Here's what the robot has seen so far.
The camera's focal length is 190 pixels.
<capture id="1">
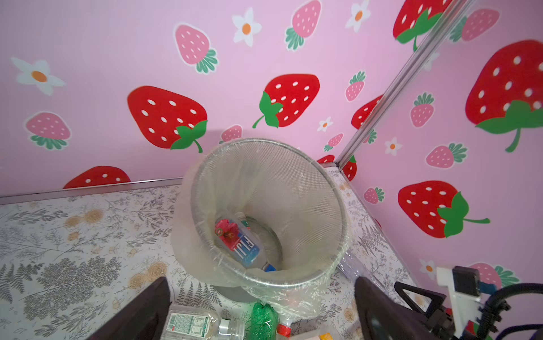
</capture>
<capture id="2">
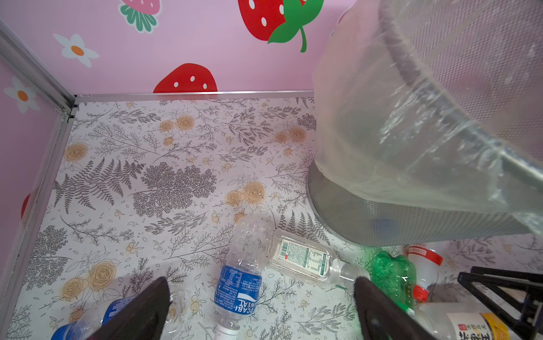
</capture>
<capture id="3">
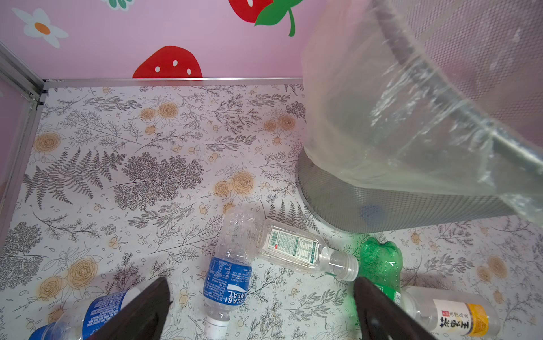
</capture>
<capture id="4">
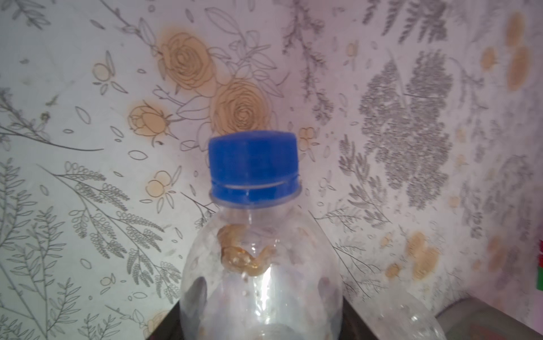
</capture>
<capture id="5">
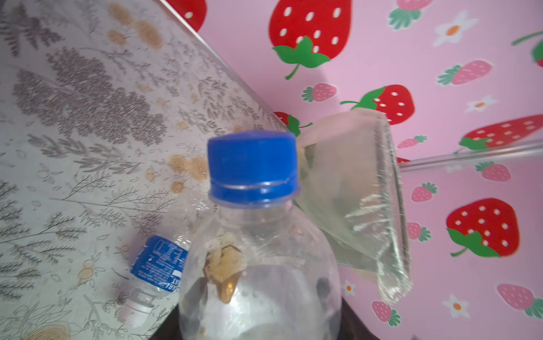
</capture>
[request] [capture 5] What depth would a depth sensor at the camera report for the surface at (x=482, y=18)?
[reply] About 34.8cm.
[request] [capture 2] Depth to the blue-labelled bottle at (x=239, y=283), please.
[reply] About 26.4cm.
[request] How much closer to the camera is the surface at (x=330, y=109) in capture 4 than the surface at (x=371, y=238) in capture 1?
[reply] 53.0cm.
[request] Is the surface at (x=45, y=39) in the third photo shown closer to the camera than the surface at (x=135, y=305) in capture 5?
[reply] No.
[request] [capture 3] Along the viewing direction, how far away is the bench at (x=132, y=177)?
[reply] About 35.0cm.
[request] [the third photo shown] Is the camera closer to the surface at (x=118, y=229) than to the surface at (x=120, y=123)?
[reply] Yes.
